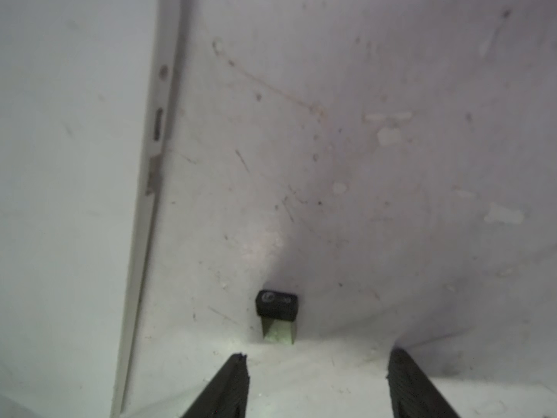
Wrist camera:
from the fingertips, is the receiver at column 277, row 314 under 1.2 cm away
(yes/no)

No

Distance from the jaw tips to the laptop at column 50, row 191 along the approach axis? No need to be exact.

About 1 cm

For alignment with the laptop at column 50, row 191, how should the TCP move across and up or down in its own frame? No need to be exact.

8 cm left and 6 cm up

